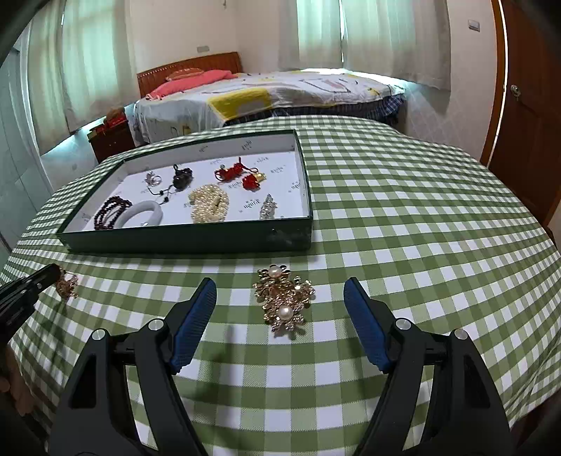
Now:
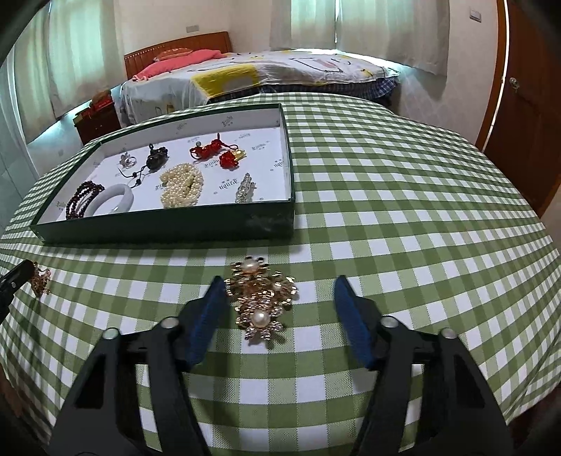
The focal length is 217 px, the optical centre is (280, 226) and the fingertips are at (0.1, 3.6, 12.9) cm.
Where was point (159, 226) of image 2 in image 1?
[189, 239]
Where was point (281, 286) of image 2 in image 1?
[301, 288]
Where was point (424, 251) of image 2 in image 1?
[424, 259]
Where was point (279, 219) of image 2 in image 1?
[298, 234]
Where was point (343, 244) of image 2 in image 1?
[353, 254]
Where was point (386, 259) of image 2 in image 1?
[390, 266]
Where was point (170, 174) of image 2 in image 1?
[198, 193]
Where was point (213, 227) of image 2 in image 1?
[242, 240]
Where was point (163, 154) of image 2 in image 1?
[188, 175]
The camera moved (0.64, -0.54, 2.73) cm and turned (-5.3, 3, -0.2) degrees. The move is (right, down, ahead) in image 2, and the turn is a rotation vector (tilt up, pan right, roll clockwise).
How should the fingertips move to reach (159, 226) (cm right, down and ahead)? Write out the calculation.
Same point in image 1: (189, 239)
Lens distortion: too large to triangulate
Estimated depth ≈ 13.6 cm
Right of the camera ≈ -8.6 cm
Down from the camera ≈ 0.0 cm
From the fingertips = (right, down, depth) − fingertips = (-8.6, 0.0, 13.6) − (0.1, 3.6, 12.9) = (-8.7, -3.6, 0.7) cm
Would the fingertips close on that exact spot? no
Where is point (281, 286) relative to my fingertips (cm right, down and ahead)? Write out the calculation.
Same point in image 1: (301, 288)
Lens distortion: small
Without the rotation = (301, 288) rotated by (5.3, -3, 0.2) degrees = (289, 267)
Parallax in y = 267 − 286 = -19 px
Pixels from centre = 267 − 226 = 41 px
Depth = (focal length × move down − pixels from centre × move ahead) / parallax = (217 × (-0.54) − 41 × 2.73) / (-19) = (-117.18 − 111.93) / (-19) = -229.11 / (-19) = 12.1 cm
Right of the camera ≈ 0.0 cm
Down from the camera ≈ 3.5 cm
From the fingertips = (right, down, depth) − fingertips = (0.0, 3.5, 12.1) − (0.1, 3.6, 12.9) = (-0.1, -0.1, -0.8) cm
Would the fingertips close on that exact spot? yes
